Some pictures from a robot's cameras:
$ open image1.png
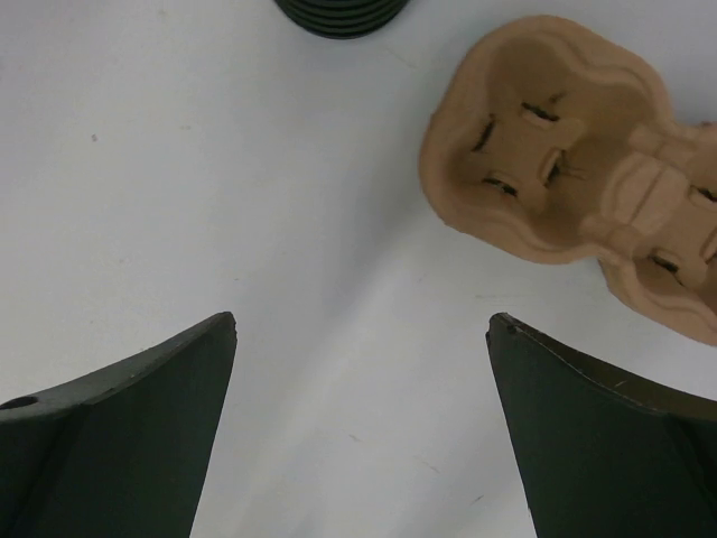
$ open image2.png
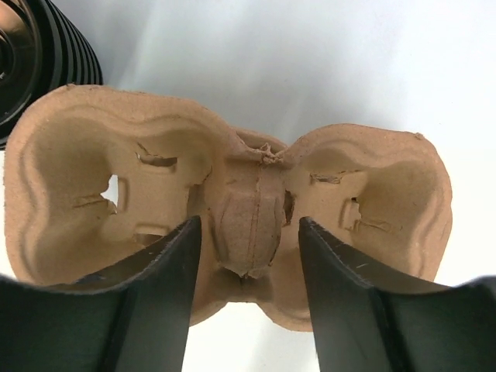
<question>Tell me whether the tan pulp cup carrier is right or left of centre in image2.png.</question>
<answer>left</answer>
